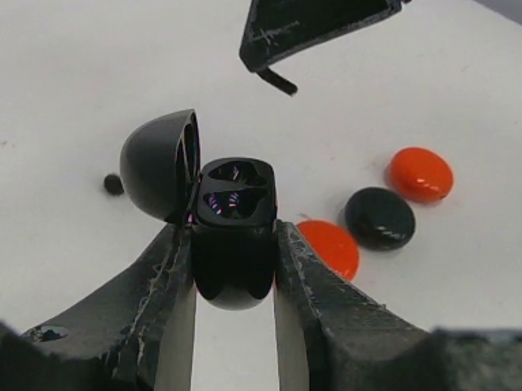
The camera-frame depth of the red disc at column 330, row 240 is 13.1 inches.
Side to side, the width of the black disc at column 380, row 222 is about 1.9 inches.
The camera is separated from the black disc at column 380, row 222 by 14.0 inches.
